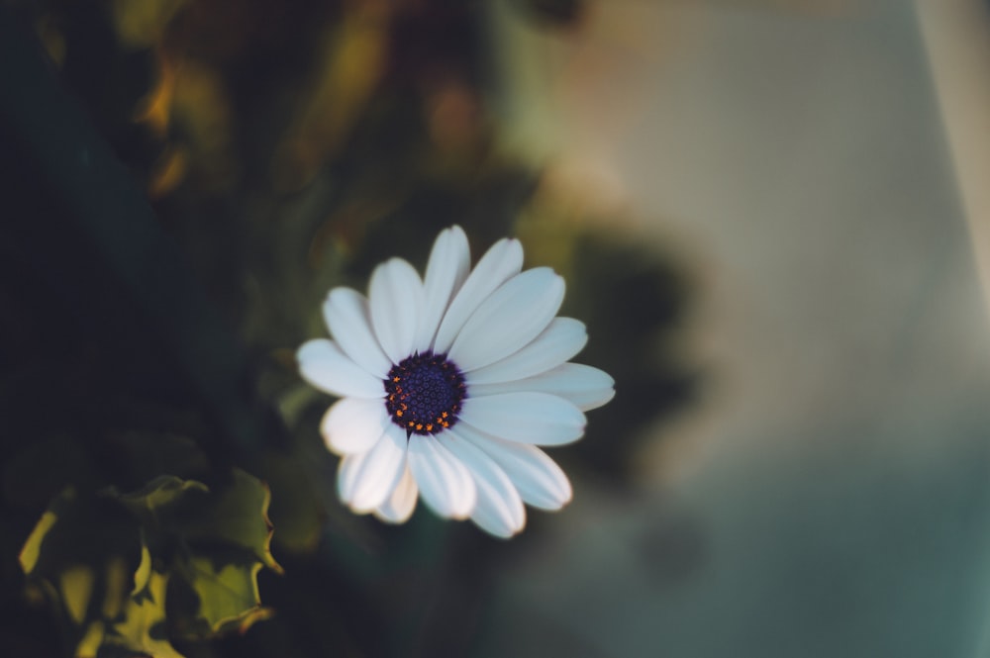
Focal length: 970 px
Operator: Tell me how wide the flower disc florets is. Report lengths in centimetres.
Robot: 1.5
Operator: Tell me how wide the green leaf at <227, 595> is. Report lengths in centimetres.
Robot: 1.7
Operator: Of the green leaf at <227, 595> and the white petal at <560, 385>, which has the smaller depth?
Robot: white petal
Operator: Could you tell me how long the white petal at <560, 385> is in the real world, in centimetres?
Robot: 2.5
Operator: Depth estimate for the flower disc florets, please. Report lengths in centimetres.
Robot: 17.1
